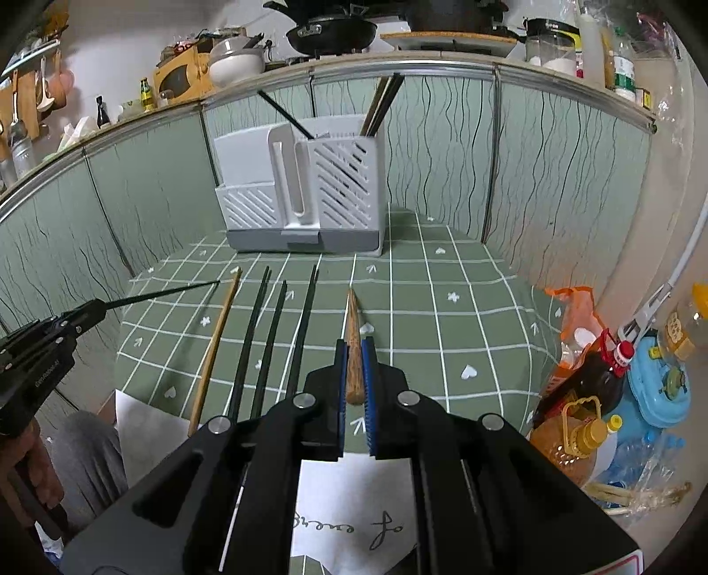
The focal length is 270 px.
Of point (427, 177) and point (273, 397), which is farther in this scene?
point (427, 177)

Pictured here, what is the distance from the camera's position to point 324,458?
0.07 metres

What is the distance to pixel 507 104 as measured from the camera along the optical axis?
1.343 ft

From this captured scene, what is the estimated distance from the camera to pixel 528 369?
21.5cm

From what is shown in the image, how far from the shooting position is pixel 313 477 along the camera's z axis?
163 millimetres

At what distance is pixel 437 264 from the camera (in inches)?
13.79

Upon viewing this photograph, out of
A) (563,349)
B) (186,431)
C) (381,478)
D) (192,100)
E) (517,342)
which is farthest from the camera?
(192,100)

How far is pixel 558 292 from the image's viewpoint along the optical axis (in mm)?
523

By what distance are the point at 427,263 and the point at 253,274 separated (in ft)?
0.78

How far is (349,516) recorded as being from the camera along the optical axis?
13.5 centimetres

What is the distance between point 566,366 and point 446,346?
368 mm

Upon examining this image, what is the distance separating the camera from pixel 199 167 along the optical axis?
0.79m

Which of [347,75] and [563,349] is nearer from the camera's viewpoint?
[563,349]

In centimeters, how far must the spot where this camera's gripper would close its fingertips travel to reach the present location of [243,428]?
6.9

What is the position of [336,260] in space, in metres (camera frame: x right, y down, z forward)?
(-0.020, -0.030, 0.368)

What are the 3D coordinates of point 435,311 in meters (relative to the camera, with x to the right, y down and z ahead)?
(0.091, 0.031, 0.284)

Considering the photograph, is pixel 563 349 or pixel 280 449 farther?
pixel 563 349

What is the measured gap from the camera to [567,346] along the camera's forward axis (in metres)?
0.48

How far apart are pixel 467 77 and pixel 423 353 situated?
0.57 meters

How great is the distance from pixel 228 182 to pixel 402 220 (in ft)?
0.96

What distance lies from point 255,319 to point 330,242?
148 mm

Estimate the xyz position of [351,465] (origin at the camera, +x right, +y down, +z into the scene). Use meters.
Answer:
(0.000, 0.137, 0.170)

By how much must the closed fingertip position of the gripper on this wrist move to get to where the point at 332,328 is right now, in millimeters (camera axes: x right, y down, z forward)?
(-21, 10, 147)

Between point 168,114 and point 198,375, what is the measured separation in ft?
2.76

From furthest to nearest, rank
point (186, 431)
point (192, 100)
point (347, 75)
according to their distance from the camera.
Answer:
point (192, 100) > point (347, 75) > point (186, 431)

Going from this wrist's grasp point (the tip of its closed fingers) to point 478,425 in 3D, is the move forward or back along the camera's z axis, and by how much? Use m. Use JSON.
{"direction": "back", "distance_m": 0.064}

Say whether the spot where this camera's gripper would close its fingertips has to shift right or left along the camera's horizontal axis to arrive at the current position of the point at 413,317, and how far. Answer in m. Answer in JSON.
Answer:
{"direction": "right", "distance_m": 0.064}
